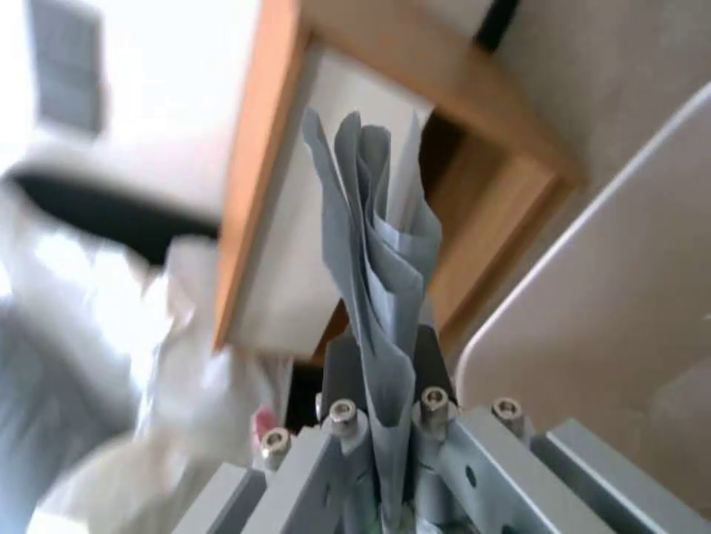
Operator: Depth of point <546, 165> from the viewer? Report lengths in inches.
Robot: 19.2 inches
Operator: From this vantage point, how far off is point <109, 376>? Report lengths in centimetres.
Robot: 64.5 centimetres
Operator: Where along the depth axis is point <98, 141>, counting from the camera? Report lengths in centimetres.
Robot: 68.5 centimetres
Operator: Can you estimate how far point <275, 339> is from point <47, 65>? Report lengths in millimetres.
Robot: 518 millimetres
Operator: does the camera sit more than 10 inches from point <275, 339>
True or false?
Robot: true
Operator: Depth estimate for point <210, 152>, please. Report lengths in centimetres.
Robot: 74.1 centimetres
